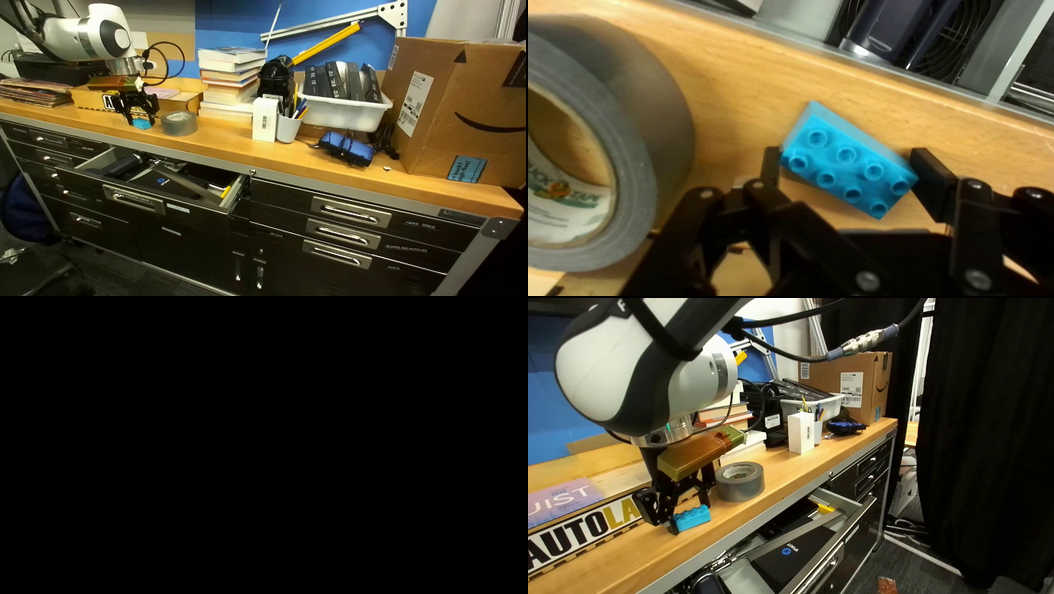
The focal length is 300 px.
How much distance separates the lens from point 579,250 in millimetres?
146

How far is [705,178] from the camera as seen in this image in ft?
0.587

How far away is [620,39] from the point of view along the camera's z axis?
0.449ft

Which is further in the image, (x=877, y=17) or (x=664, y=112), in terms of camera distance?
(x=877, y=17)

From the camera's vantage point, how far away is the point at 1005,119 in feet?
0.512

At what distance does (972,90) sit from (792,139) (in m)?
0.210

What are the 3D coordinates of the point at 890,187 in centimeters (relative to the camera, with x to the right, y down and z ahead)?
(4.9, 1.9, 15.1)

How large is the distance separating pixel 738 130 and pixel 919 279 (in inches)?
4.56

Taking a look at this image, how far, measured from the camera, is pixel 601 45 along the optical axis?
0.406ft

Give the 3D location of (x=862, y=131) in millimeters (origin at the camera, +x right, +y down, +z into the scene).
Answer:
(37, -9, 157)

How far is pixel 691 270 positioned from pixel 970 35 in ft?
1.023

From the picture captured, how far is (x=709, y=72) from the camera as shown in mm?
151

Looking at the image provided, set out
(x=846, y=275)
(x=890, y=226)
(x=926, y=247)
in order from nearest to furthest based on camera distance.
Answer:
(x=846, y=275), (x=926, y=247), (x=890, y=226)

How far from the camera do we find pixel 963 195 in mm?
111

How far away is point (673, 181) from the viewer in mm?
145

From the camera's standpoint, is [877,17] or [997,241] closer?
[997,241]

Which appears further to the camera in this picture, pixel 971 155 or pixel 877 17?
pixel 877 17

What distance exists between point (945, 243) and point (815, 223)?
0.127ft

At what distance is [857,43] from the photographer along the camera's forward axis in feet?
0.798

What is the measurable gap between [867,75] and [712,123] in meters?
0.085

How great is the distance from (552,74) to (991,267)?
0.146 meters

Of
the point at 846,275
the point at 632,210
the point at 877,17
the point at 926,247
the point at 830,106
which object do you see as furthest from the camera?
the point at 877,17

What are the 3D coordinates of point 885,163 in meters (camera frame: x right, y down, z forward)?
(0.045, 0.007, 0.146)
